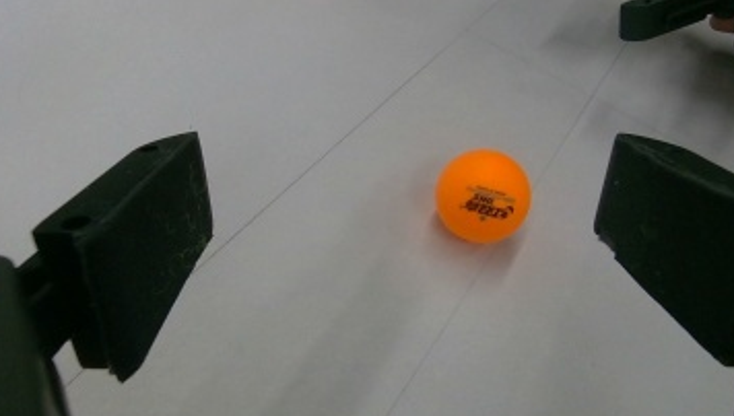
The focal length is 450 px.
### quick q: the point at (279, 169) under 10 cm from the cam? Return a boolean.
False

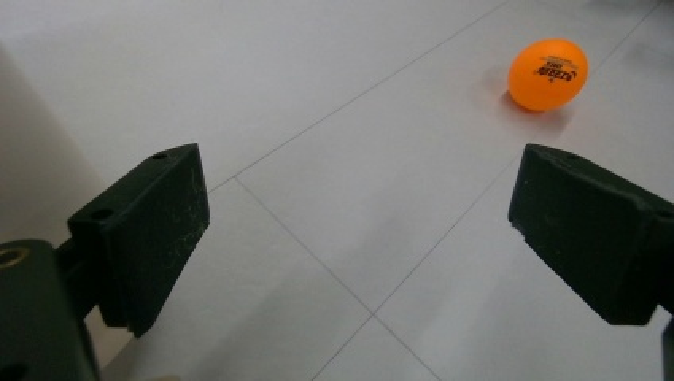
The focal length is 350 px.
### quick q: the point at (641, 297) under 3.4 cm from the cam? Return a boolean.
False

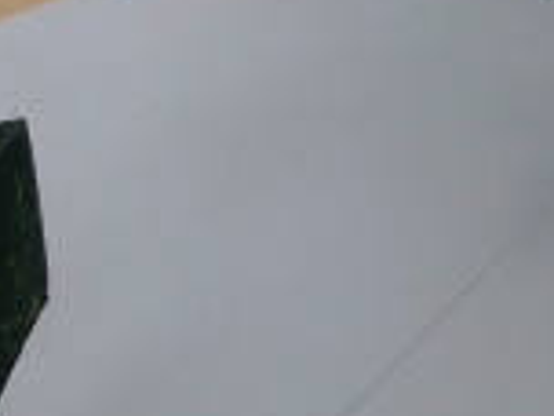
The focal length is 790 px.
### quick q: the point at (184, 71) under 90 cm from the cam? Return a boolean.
True

